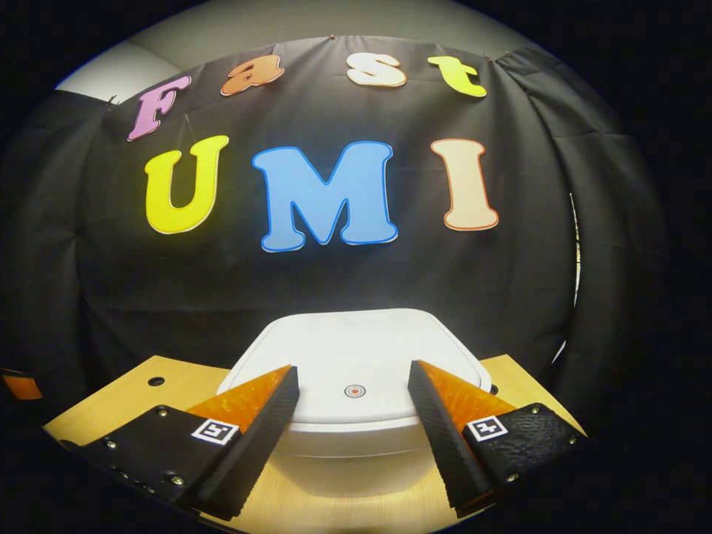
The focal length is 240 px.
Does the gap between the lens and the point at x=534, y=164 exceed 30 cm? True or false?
True
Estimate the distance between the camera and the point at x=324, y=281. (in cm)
Approximately 56.8 cm
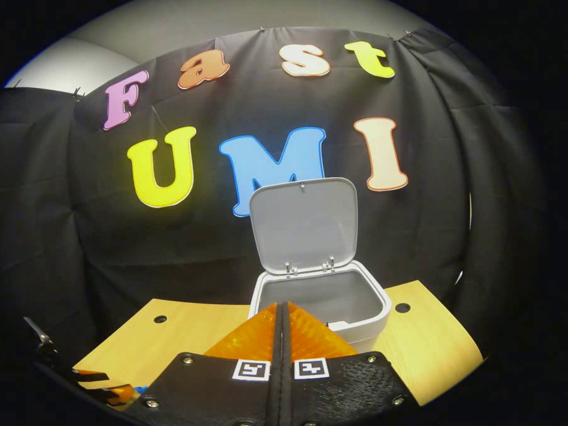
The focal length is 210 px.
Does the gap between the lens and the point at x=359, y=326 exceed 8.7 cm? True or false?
True
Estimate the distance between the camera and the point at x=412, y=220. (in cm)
Approximately 65.5 cm
